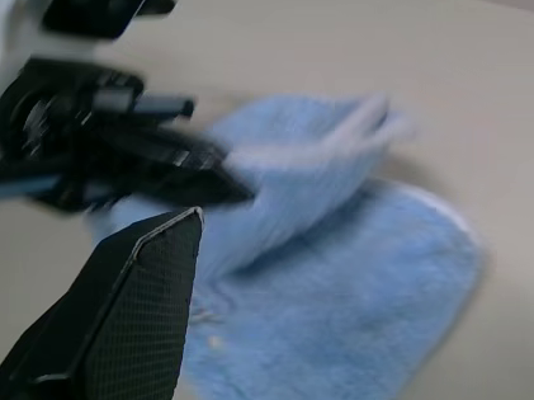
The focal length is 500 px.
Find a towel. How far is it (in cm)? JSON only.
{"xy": [332, 280], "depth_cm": 22.7}
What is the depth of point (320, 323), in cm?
21.0
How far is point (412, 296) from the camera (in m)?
0.216
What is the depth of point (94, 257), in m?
0.072
